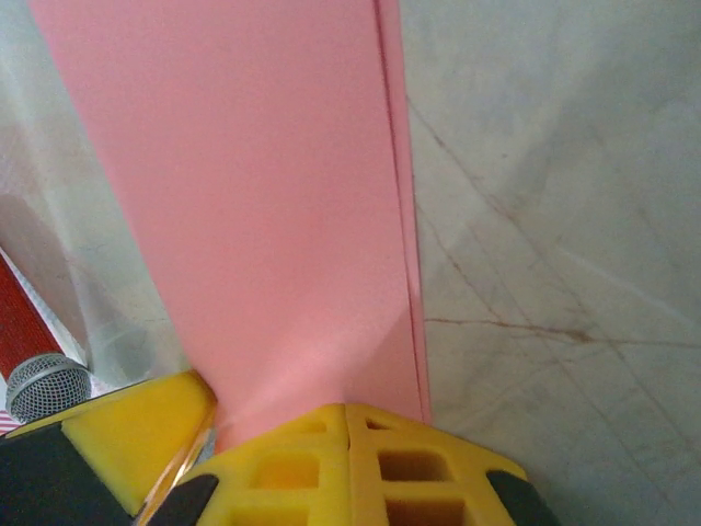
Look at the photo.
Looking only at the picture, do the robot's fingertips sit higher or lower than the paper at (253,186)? lower
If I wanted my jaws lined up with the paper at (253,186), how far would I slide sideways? 1.7 centimetres to the left
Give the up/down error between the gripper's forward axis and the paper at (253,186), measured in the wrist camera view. 5.2 centimetres up
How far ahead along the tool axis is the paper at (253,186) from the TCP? 0.5 centimetres
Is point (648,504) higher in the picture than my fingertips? no
